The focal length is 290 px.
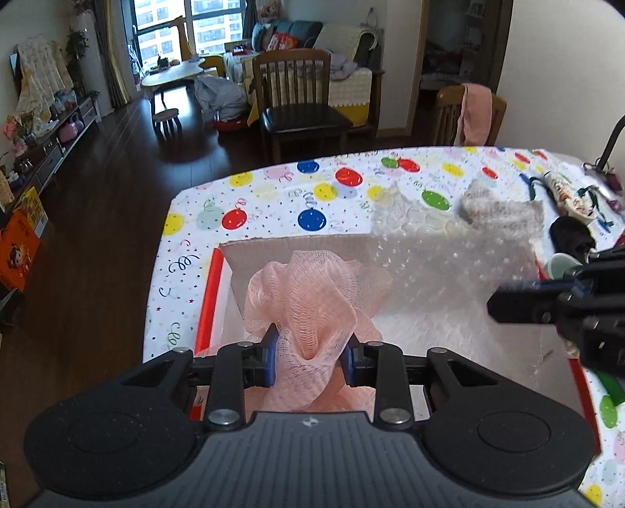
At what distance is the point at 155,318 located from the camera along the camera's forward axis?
0.29 m

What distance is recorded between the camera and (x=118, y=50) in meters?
2.68

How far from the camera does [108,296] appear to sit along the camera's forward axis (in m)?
1.20

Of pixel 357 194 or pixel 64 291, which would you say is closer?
pixel 357 194

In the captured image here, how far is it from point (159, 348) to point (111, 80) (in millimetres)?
4519

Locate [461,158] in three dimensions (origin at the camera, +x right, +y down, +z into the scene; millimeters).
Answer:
(320, -218, 532)

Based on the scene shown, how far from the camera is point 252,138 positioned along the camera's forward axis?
6.987ft

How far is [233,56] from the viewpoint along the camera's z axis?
2.98 m

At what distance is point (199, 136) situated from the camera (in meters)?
2.24

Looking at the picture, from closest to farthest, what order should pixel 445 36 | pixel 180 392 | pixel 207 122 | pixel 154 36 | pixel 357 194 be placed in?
pixel 180 392 < pixel 357 194 < pixel 207 122 < pixel 445 36 < pixel 154 36

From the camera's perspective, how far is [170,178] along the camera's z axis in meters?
1.84

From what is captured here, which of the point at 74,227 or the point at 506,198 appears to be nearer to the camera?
the point at 506,198

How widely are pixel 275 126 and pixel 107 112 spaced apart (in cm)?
350.4

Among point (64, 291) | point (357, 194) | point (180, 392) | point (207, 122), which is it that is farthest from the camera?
point (207, 122)

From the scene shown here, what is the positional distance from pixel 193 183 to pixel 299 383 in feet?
6.24

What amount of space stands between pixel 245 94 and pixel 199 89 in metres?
0.38

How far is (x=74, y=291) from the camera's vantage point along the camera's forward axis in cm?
120.4

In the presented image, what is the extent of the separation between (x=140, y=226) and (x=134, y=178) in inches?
24.97

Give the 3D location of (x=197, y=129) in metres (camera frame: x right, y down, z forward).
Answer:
(-1.019, -1.207, 2.350)

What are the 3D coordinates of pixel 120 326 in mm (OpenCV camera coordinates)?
(-853, 292, 1104)

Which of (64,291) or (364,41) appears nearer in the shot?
(64,291)

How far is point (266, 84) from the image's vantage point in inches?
57.02

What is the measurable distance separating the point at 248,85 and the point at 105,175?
1389mm
